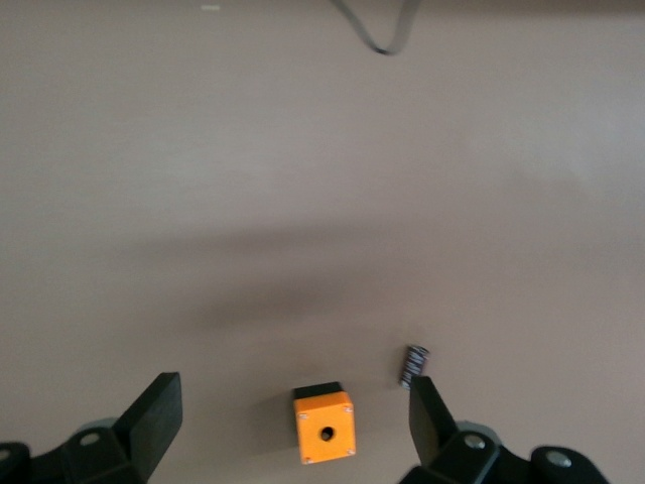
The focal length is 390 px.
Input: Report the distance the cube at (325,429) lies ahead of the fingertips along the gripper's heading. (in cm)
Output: approx. 34.3 centimeters
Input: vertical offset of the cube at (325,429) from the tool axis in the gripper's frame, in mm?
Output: 235 millimeters down
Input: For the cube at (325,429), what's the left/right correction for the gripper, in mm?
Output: 14 millimeters right
